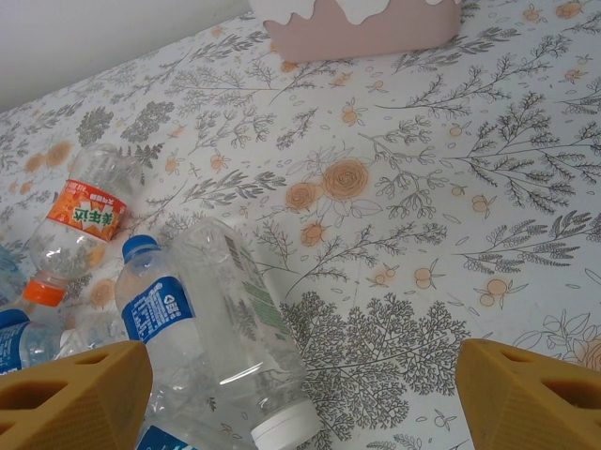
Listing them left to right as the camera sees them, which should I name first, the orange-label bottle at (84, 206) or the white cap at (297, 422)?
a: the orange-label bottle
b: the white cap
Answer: a
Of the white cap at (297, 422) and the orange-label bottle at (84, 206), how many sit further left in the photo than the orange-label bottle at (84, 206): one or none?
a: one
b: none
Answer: b
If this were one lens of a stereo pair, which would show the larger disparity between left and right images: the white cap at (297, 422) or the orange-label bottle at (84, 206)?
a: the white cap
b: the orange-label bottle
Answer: a
